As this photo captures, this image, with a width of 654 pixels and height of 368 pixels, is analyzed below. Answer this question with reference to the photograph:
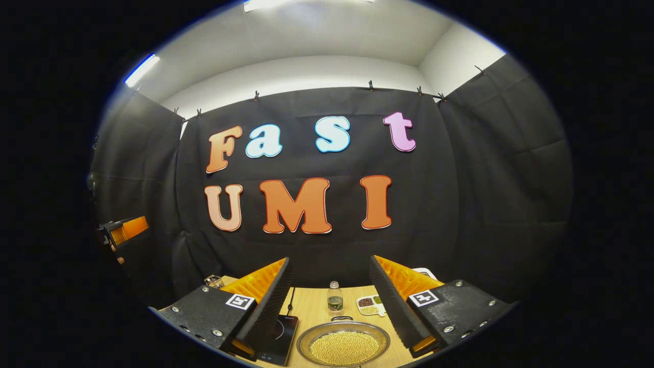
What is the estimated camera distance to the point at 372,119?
864 millimetres

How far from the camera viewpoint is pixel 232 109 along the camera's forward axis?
87.8cm

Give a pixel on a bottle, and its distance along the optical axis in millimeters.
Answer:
(335, 298), 437 millimeters

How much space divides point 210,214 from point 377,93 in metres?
1.37

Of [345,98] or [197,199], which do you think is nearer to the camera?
[197,199]

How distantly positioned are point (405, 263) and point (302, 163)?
2.806 ft

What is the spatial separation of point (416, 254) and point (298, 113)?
1.16 m

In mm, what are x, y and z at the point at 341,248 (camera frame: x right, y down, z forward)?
(70, 352, 783)

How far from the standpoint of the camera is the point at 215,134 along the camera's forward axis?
0.83 m

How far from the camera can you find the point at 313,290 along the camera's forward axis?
666mm

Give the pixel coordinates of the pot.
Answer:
[343,343]

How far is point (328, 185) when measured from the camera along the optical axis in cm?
81.2

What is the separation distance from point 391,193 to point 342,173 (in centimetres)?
28.3

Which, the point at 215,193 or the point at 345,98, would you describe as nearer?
the point at 215,193

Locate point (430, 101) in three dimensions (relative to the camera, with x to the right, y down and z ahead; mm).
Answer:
(797, -763, 914)

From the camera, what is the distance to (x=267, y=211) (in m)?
0.79

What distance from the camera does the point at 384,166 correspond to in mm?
824

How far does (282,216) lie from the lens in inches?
31.25
